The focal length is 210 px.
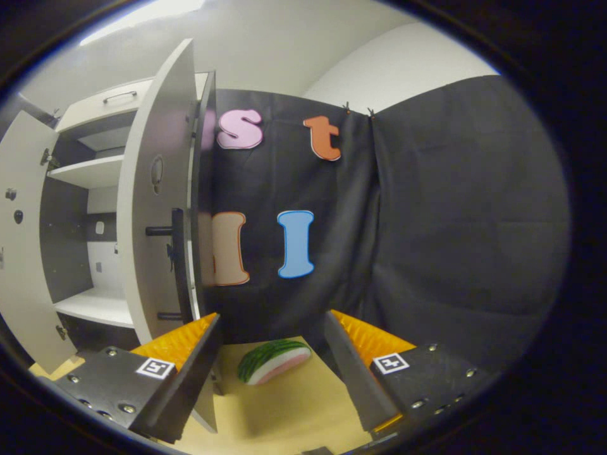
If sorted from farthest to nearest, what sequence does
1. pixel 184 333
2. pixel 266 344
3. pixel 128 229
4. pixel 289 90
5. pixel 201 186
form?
pixel 289 90 > pixel 266 344 > pixel 201 186 > pixel 128 229 > pixel 184 333

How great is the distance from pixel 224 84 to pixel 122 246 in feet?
9.132

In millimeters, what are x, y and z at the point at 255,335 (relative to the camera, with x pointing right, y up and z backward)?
(-202, -570, -803)

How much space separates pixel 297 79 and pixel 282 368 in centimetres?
308.1

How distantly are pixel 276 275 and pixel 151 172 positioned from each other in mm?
739

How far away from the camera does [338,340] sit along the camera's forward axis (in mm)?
112

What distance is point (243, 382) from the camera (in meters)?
0.491

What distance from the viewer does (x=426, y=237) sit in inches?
31.28

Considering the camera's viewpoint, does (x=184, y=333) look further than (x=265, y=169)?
No

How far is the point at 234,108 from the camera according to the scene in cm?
75.1

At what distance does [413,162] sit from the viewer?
2.821 ft

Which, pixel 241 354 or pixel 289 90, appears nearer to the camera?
pixel 241 354

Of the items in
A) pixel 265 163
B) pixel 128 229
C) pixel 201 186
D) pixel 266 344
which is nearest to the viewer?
pixel 128 229

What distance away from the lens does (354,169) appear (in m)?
0.995

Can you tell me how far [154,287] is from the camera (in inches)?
6.27

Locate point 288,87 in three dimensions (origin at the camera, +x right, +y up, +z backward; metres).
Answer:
(-0.103, 2.140, -2.130)

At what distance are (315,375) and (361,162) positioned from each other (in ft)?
3.754

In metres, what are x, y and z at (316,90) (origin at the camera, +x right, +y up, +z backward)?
(0.249, 1.891, -1.966)

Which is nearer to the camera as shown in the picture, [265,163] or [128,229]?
[128,229]

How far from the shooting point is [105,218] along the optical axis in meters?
0.480

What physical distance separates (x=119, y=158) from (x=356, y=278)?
3.649 ft

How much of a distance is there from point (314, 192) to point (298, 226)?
191 millimetres

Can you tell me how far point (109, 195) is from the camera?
19.05 inches
